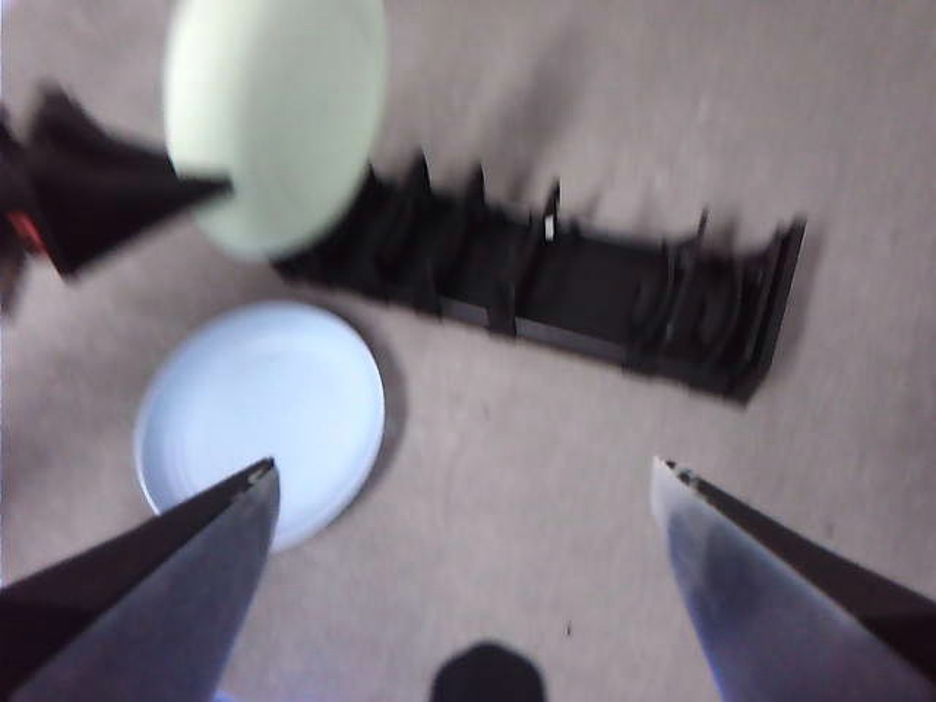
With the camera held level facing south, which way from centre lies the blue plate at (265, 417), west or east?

east

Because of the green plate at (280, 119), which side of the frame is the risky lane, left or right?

left

